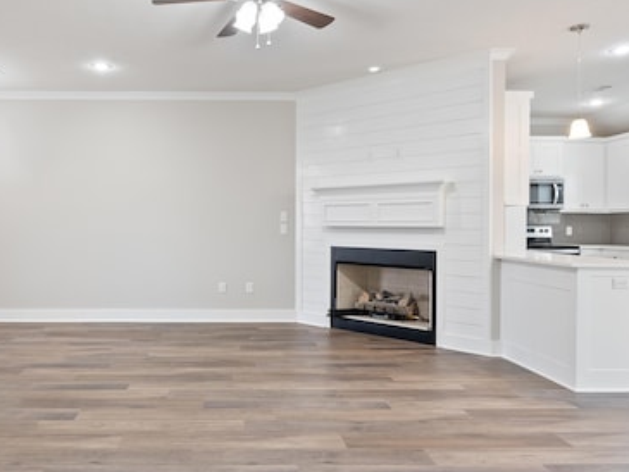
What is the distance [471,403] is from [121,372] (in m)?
2.56

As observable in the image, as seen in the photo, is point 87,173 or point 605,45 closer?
point 605,45

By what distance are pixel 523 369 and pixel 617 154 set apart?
430 cm

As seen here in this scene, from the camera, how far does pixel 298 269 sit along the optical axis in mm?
6696

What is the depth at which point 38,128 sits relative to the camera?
6.18 metres

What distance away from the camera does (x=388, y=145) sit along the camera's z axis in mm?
5994

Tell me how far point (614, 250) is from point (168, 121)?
19.1ft

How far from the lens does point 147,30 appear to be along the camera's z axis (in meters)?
4.26

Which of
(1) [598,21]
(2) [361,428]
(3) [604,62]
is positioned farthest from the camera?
(3) [604,62]

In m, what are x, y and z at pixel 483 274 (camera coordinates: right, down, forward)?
(1.52, 0.36, 5.46)

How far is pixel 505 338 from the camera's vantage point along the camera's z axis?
5.31 metres

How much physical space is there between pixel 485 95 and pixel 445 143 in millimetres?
558

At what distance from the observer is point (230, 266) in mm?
6610

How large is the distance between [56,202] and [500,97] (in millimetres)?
4927

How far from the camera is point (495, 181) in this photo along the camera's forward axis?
5433 mm

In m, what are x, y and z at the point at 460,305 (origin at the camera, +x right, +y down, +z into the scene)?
(1.36, 0.67, 5.61)

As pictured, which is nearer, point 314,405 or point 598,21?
point 314,405

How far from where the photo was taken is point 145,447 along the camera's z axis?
9.32 ft

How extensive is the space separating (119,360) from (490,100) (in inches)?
161

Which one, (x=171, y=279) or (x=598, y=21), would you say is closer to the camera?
(x=598, y=21)

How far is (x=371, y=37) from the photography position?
474 cm

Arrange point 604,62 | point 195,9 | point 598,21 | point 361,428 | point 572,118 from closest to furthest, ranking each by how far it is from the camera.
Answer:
point 361,428
point 195,9
point 598,21
point 604,62
point 572,118

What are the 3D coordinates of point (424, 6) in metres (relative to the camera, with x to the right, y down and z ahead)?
(0.77, -1.66, 4.13)
